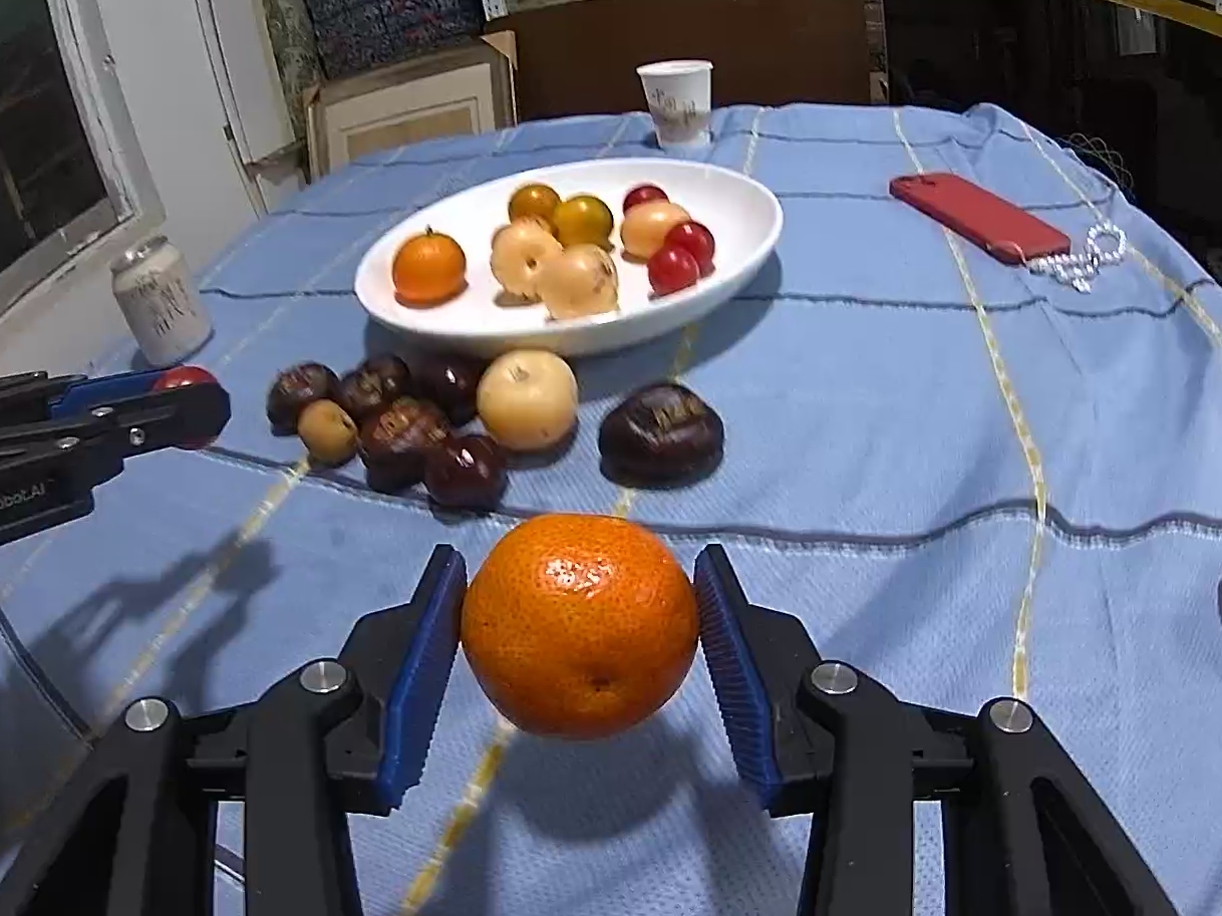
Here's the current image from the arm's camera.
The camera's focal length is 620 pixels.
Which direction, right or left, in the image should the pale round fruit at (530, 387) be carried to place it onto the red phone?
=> Right
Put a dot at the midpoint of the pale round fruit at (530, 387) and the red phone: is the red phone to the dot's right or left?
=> Right
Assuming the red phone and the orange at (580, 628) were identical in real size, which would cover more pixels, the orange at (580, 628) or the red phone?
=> The orange
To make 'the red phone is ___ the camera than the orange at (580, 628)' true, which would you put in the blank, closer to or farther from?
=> Farther from
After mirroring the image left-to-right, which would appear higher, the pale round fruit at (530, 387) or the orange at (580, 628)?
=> The pale round fruit
